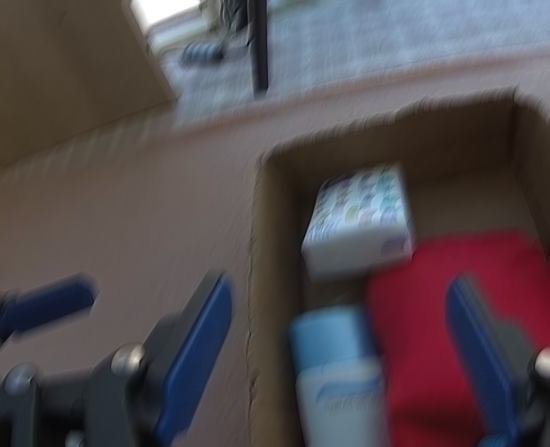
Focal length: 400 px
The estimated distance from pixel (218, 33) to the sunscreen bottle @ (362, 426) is 470 mm.
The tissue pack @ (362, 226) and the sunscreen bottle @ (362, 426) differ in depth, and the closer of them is the sunscreen bottle.
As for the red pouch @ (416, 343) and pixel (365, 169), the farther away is pixel (365, 169).
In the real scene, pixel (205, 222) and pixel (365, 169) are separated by 138 mm, point to point.
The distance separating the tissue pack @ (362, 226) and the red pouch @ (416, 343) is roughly 60 mm.
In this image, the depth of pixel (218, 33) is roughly 471 mm.
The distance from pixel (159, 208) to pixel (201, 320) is 269 mm.
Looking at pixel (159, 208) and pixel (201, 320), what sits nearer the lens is pixel (201, 320).
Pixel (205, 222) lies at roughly 315 mm from the camera.
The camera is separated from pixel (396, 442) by 141 mm.
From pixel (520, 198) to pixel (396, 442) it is 165 mm.
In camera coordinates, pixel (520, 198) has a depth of 213 mm.
